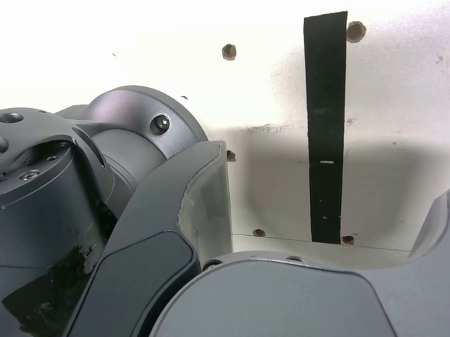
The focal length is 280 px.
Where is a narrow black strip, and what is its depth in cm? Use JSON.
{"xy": [324, 31], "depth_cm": 13.4}
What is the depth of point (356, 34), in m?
0.131
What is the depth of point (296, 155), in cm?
17.3
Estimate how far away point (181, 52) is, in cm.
16.1
